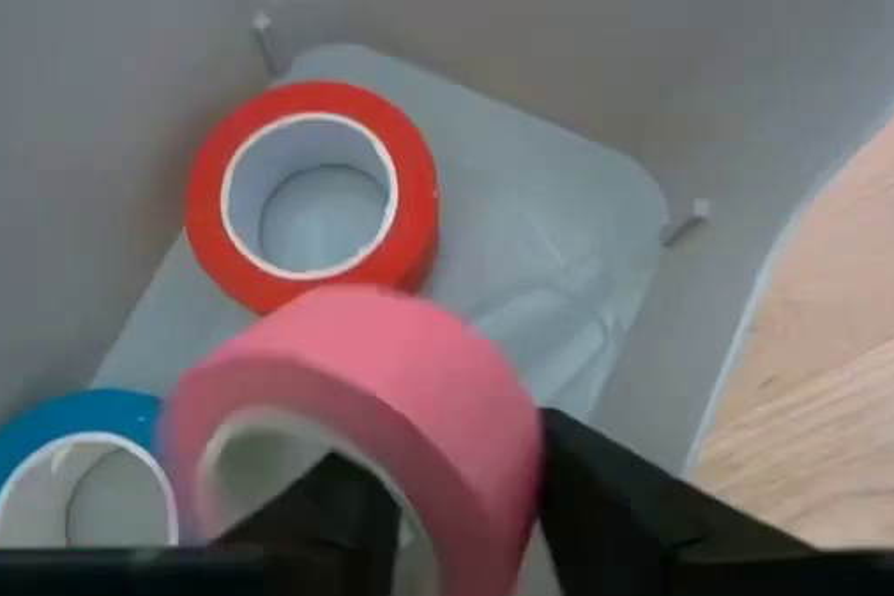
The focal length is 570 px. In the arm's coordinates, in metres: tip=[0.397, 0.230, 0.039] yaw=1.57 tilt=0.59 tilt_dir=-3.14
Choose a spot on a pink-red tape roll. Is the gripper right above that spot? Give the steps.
Pink-red tape roll: at (371, 425)
Going straight down, the gripper lands at: (462, 424)
Gap right in the image ≈ -0.014 m
Gap up in the image ≈ -0.002 m
Image right, in the arm's axes = (cos(yaw), sin(yaw)) = (cos(1.57), sin(1.57)) = (0.001, 1.000)
Image up, in the arm's axes = (-sin(yaw), cos(yaw)) = (-1.000, 0.001)
Move = gap right × image right + gap up × image up = -0.014 × (0.001, 1.000) + (-0.002) × (-1.000, 0.001) = (0.002, -0.014) m
New position = tip + move = (0.397, 0.230) + (0.002, -0.014) = (0.399, 0.216) m
Length of the move = √(0.002² + (-0.014)²) = 0.014 m
Lined up (within 0.02 m)? 0.014 < 0.02, so yes
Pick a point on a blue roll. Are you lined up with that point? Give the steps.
Blue roll: at (53, 478)
Going straight down, the gripper lands at: (462, 424)
Gap right in the image ≈ -0.096 m
Gap up in the image ≈ -0.010 m
Image right, in the arm's axes = (cos(yaw), sin(yaw)) = (cos(1.57), sin(1.57)) = (0.001, 1.000)
Image up, in the arm's axes = (-sin(yaw), cos(yaw)) = (-1.000, 0.001)
Move = gap right × image right + gap up × image up = -0.096 × (0.001, 1.000) + (-0.010) × (-1.000, 0.001) = (0.010, -0.096) m
New position = tip + move = (0.397, 0.230) + (0.010, -0.096) = (0.407, 0.134) m
Length of the move = √(0.010² + (-0.096)²) = 0.097 m
Lined up (within 0.02 m)? 0.097 ≥ 0.02, so no
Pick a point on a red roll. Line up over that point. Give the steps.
Red roll: at (313, 184)
Going straight down, the gripper lands at: (462, 424)
Gap right in the image ≈ -0.036 m
Gap up in the image ≈ 0.067 m
Image right, in the arm's axes = (cos(yaw), sin(yaw)) = (cos(1.57), sin(1.57)) = (0.001, 1.000)
Image up, in the arm's axes = (-sin(yaw), cos(yaw)) = (-1.000, 0.001)
Move = gap right × image right + gap up × image up = -0.036 × (0.001, 1.000) + 0.067 × (-1.000, 0.001) = (-0.067, -0.036) m
New position = tip + move = (0.397, 0.230) + (-0.067, -0.036) = (0.330, 0.194) m
Length of the move = √((-0.067)² + (-0.036)²) = 0.076 m
Lined up before the move (within 0.02 m)? 0.076 ≥ 0.02, so no
